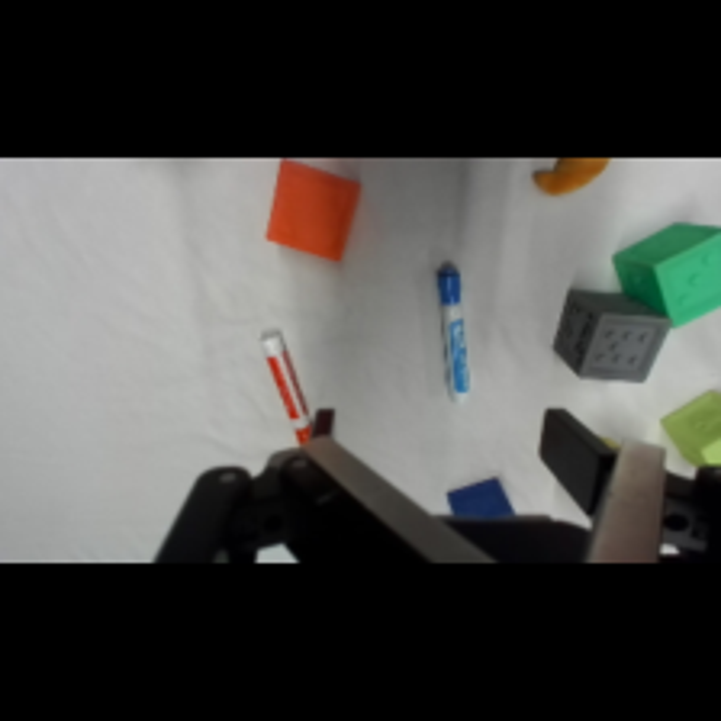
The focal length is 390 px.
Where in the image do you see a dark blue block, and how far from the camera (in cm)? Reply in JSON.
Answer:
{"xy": [477, 500], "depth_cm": 39.0}

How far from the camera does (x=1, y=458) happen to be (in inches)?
15.60

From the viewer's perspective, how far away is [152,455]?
1.307 feet

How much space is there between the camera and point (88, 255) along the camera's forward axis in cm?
32.6

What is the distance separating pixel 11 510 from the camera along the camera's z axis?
42.0 centimetres

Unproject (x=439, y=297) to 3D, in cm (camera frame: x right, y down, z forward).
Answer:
(6.6, -5.8, 33.2)

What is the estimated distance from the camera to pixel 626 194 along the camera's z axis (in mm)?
312

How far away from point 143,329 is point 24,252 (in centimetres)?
10.8

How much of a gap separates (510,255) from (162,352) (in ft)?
1.052

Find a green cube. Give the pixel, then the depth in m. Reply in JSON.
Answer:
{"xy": [674, 265], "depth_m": 0.269}

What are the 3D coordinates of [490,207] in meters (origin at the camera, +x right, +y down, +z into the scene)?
(0.104, -0.128, 0.315)

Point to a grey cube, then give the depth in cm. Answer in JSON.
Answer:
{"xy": [613, 333], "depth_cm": 28.7}

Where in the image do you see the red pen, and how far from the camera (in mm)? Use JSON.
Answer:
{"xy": [284, 384], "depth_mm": 355}

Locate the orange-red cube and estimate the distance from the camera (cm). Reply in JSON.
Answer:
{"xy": [313, 210], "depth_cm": 26.2}

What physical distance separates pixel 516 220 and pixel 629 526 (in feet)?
0.963

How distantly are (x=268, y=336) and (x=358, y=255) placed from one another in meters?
0.107

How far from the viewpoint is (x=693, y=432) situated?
0.343m

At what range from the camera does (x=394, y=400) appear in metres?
0.379

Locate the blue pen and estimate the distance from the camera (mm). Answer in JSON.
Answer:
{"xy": [455, 329], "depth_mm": 333}

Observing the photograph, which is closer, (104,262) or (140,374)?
(104,262)

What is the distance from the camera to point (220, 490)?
0.095 m

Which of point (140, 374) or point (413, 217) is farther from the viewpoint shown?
point (140, 374)

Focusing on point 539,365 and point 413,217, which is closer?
point 413,217
